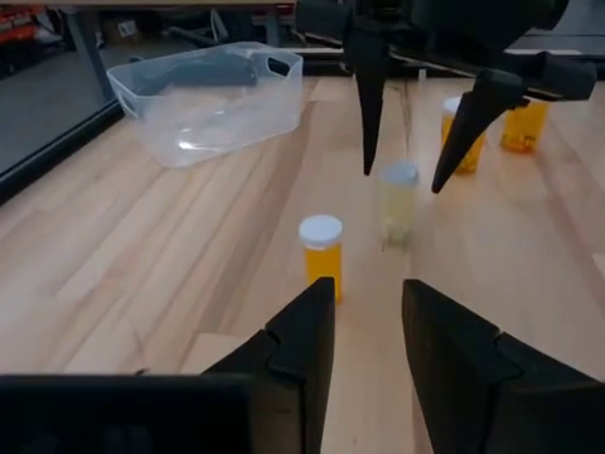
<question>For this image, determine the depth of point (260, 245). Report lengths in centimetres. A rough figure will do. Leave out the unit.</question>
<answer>34</answer>
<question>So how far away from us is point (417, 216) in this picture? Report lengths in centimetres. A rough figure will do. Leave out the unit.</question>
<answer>36</answer>
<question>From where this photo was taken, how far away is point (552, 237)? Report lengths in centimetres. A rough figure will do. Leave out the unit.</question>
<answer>32</answer>
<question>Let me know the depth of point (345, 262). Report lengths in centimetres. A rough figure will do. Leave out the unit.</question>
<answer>32</answer>
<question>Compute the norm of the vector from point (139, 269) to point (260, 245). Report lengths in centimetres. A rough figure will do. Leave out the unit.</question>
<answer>10</answer>
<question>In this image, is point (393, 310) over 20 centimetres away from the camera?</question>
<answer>yes</answer>
